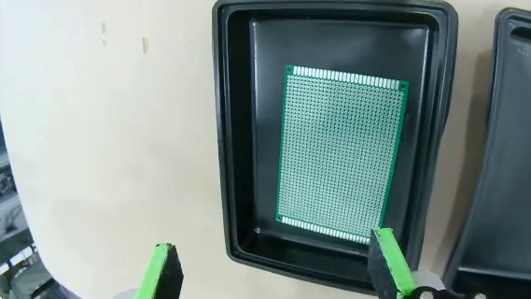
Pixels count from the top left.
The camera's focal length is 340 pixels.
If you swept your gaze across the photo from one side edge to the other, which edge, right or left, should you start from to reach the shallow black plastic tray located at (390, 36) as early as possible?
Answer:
right
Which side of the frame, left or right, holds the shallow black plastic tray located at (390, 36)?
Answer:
right
